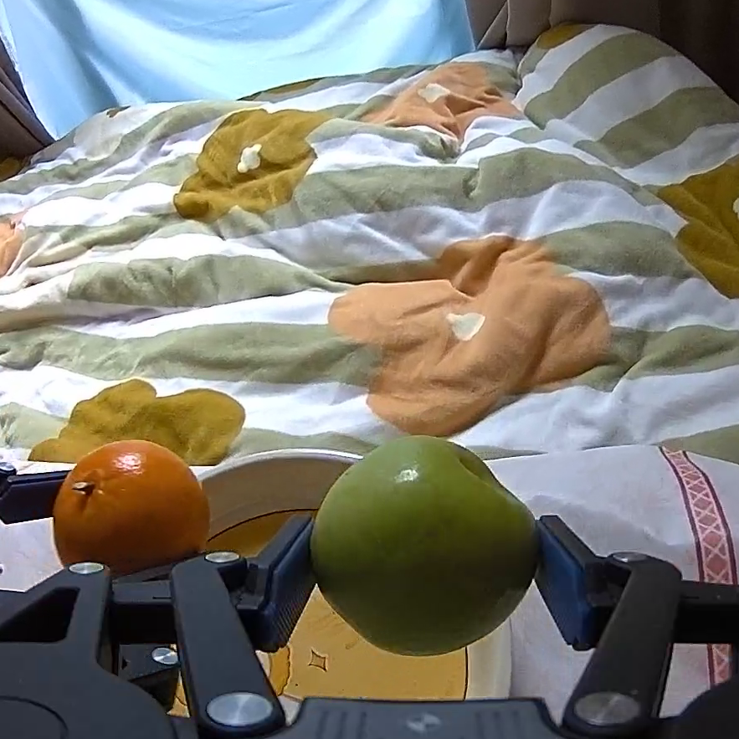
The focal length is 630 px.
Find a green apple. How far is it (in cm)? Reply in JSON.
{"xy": [423, 557], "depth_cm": 11.6}
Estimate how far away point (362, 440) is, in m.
0.559
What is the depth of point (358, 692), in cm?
24.3
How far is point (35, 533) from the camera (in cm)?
33.4
